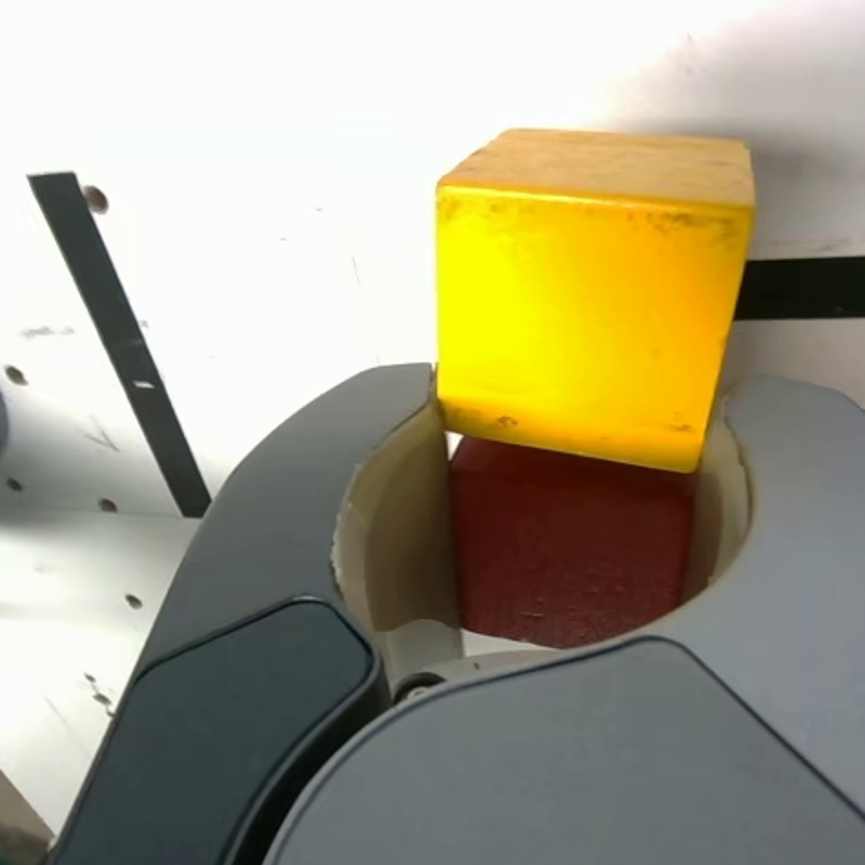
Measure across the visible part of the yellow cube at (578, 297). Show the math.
Real size ≈ 4.0 cm
Opposite edges: (438, 288), (733, 307)
Size in pixels = √((733 − 438)² + (307 − 288)²) = 296 px
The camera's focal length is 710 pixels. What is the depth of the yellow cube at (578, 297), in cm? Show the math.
Distance = focal length × real size ÷ size in pixels = 710 × 4.0 ÷ 296 = 9.6 cm
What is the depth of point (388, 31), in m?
0.186
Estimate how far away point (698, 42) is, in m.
0.170
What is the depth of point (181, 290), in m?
0.249
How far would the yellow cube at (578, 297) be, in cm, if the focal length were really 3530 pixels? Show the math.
Distance = focal length × real size ÷ size in pixels = 3530 × 4.0 ÷ 296 = 47.7 cm
